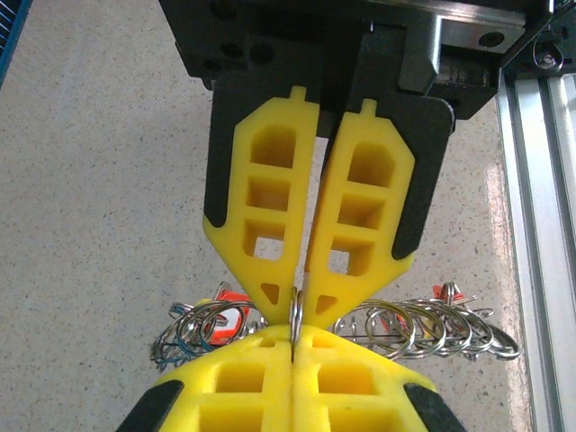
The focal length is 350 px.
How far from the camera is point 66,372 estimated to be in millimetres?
380

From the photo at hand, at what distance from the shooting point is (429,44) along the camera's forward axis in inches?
3.18

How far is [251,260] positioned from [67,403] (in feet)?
1.332

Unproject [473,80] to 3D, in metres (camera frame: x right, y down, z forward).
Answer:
(0.057, -0.041, 0.107)

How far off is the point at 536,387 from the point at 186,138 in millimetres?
434

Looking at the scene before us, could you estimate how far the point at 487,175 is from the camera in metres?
0.340

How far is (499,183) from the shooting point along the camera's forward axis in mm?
336

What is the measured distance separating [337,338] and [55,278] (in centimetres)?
45.2

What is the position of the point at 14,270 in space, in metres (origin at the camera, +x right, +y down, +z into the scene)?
(-0.345, 0.070, 0.438)

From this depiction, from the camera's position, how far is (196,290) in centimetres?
37.4

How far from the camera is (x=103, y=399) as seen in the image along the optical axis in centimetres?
36.2

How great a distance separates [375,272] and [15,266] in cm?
51.1

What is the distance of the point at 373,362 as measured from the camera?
0.070 metres

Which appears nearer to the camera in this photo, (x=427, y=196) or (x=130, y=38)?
(x=427, y=196)

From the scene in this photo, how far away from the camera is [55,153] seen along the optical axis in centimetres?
48.3

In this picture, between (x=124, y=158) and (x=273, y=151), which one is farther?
(x=124, y=158)

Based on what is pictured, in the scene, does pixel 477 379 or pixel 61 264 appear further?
pixel 61 264
